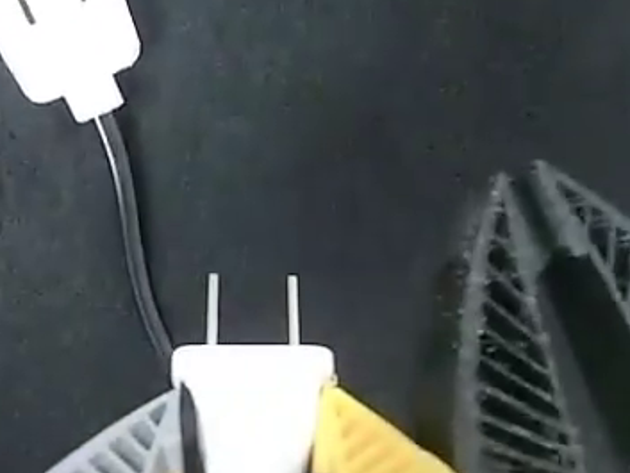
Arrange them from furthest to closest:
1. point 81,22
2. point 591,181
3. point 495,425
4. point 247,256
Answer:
point 591,181
point 247,256
point 81,22
point 495,425

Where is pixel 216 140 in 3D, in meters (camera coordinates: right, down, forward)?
(-0.026, -0.026, 0.216)

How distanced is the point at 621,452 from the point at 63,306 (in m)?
0.14

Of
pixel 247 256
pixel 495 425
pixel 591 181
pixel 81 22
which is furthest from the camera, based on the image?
pixel 591 181

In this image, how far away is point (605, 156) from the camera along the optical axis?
257 millimetres

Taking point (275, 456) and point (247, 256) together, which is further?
point (247, 256)

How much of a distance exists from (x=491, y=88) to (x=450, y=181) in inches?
1.12

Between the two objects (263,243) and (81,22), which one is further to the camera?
(263,243)

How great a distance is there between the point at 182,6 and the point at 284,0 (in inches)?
1.06

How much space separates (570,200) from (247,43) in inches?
4.31

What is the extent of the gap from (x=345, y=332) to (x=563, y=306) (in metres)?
0.11

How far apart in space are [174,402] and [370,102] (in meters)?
0.13

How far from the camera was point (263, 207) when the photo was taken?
0.22 meters

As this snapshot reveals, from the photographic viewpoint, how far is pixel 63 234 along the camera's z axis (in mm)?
205

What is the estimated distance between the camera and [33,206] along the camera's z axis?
0.20m

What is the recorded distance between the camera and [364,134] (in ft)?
0.75

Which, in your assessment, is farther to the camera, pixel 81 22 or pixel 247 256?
pixel 247 256

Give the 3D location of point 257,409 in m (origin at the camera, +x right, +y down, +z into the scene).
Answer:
(-0.009, 0.028, 0.129)

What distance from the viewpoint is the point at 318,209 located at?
22.8 centimetres

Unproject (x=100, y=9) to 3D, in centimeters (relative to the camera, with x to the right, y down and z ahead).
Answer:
(-5.1, -5.4, 19.4)

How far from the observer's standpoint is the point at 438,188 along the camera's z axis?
24.0 centimetres

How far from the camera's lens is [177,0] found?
0.680ft

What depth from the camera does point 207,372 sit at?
5.21 inches
